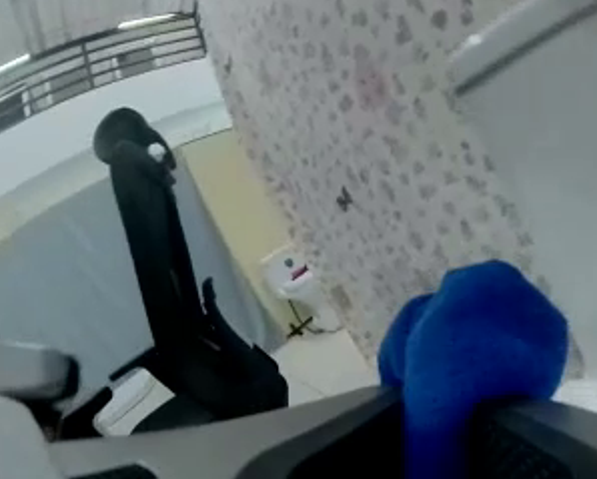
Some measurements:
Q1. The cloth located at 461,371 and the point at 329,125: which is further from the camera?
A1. The point at 329,125

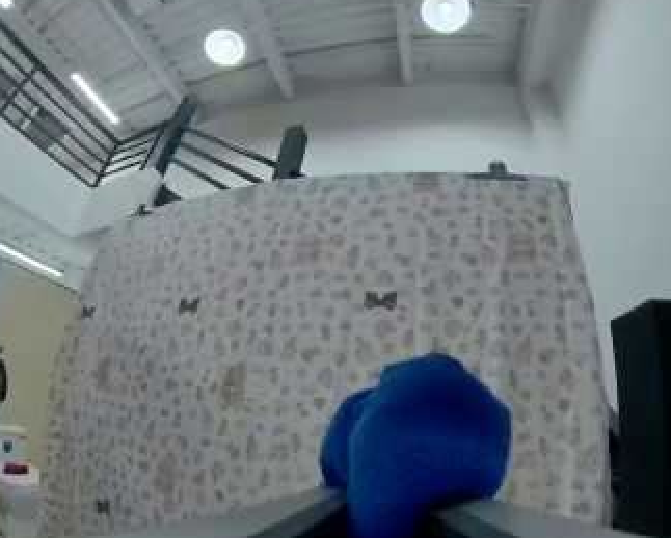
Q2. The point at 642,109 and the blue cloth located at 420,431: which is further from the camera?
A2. The point at 642,109

